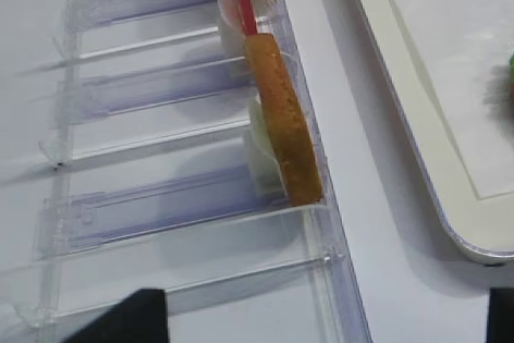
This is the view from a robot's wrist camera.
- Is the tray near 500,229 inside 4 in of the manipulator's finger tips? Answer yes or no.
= no
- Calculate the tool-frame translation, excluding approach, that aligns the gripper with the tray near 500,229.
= 4.1 in right / 2.3 in down
